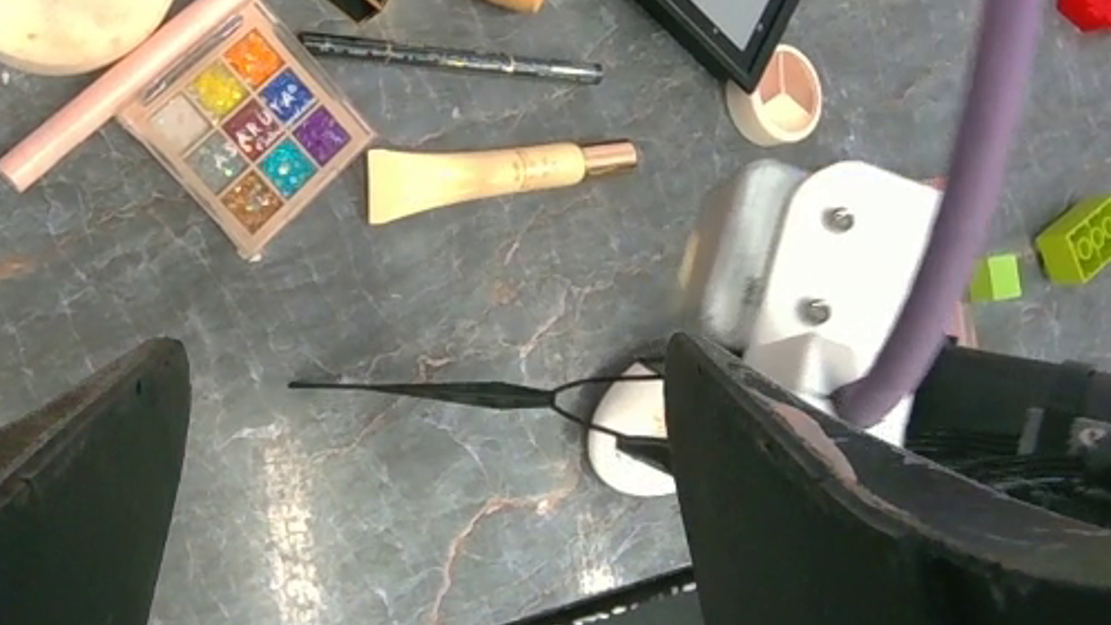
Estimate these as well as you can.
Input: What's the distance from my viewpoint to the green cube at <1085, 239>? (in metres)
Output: 0.581
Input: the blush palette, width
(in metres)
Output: 0.070
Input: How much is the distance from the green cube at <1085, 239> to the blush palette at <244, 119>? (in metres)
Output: 0.519
